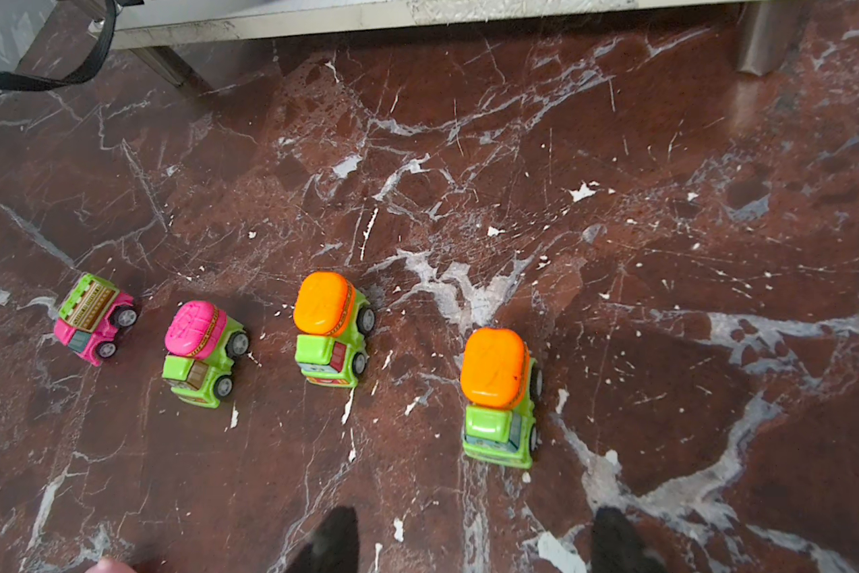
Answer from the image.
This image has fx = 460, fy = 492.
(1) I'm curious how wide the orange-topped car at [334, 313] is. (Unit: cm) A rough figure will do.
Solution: That'd be about 4 centimeters.
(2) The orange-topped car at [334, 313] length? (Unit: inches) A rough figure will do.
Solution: Somewhere around 2 inches.
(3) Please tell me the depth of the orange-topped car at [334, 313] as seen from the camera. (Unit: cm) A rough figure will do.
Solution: I'd estimate 22 centimeters.
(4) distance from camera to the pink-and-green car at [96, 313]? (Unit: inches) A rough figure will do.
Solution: It's about 12 inches away.
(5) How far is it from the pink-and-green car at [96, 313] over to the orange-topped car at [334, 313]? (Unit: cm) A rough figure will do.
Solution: I'd say 19 centimeters.
